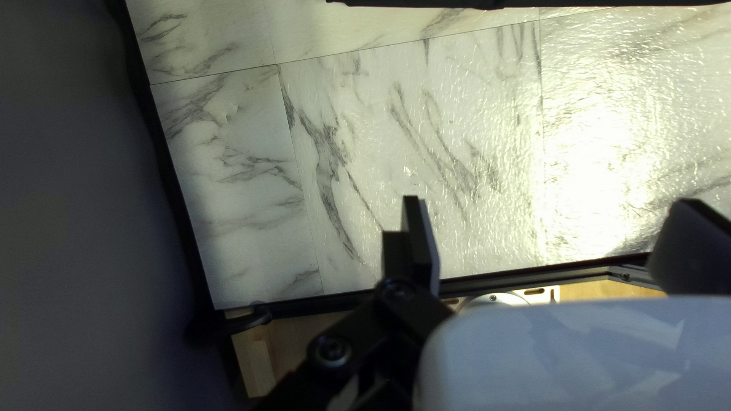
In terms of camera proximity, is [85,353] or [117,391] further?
[117,391]

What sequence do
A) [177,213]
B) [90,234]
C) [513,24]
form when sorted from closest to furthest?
[90,234], [513,24], [177,213]

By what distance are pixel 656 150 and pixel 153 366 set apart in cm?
65.8

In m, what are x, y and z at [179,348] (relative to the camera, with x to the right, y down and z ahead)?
(-0.247, 0.174, 0.539)

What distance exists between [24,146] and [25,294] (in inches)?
4.90

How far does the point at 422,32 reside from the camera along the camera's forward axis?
1.548 feet

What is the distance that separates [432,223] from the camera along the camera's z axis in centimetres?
54.0

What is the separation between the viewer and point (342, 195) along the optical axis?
531 mm

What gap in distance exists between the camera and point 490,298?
0.56 meters

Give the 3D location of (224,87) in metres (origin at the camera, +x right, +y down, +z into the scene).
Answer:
(-0.172, -0.153, 0.493)

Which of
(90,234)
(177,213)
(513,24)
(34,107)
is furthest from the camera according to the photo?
(177,213)

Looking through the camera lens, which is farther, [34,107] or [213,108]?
[213,108]

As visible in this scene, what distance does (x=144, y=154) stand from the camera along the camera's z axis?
1.684ft

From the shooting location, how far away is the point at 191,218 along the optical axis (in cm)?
54.2

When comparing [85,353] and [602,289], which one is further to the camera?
[602,289]

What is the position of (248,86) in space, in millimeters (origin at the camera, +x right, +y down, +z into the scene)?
(-143, -155, 493)

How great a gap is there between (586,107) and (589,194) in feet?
0.36

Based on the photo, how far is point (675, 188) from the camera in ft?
1.70

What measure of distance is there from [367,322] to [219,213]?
481 mm

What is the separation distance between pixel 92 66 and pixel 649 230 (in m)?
0.70

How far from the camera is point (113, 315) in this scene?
16.77 inches

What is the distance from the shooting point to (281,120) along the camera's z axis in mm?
504

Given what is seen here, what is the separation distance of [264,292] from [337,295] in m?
0.10
